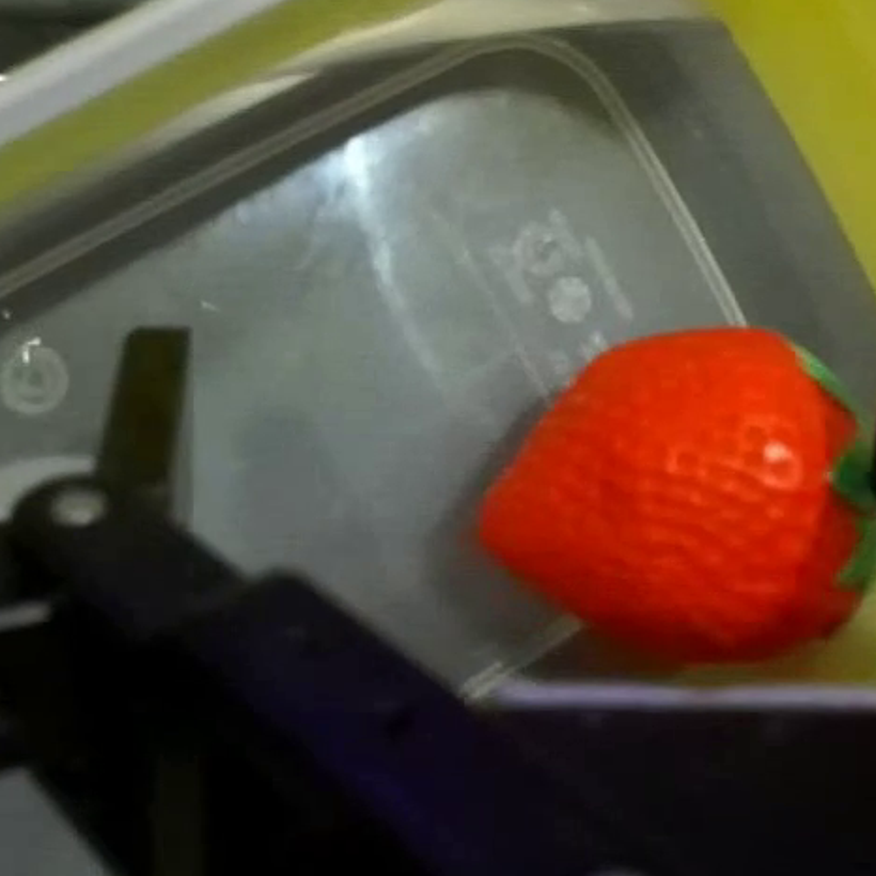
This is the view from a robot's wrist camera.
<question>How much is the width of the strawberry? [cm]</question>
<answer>Probably around 4.2 cm.</answer>
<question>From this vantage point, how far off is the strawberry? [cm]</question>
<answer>Approximately 16.4 cm.</answer>
